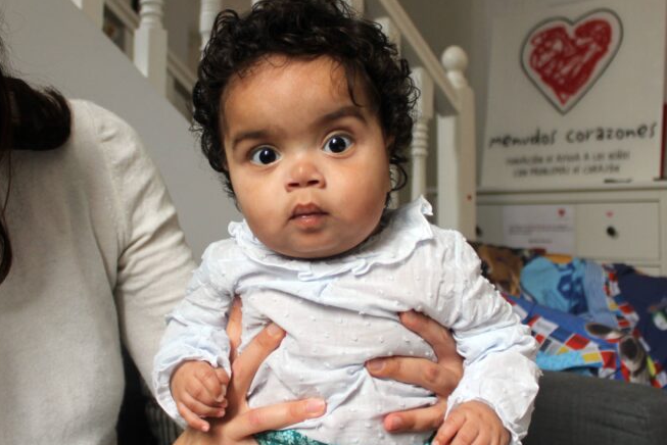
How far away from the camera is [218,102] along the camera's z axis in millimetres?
855

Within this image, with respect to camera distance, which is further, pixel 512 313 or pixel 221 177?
pixel 221 177

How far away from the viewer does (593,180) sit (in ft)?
11.4

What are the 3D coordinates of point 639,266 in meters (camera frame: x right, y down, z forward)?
(1.26, 0.18, 3.11)

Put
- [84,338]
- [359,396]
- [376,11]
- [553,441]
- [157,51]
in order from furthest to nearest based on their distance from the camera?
[376,11] → [157,51] → [553,441] → [84,338] → [359,396]

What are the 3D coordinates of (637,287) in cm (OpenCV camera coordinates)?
(105, 22, 260)

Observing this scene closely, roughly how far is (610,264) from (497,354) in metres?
2.16

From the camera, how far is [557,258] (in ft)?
9.08

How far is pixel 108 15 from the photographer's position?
10.2ft

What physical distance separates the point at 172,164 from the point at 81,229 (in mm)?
959

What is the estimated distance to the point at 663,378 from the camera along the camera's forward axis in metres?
2.33

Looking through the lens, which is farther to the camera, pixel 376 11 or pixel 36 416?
pixel 376 11

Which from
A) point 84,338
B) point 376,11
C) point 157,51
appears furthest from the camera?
point 376,11

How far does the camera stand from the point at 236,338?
0.84 meters

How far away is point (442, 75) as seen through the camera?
249 centimetres

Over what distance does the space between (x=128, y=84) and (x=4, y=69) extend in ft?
2.75

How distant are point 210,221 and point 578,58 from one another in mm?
2458

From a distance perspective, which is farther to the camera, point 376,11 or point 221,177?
point 376,11

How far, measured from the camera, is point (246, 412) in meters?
0.79

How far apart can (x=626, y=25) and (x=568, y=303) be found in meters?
1.65

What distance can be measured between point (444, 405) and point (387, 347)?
85 mm

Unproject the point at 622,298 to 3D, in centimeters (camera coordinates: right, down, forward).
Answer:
(99, 26, 259)

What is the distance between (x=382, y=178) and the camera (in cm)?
79
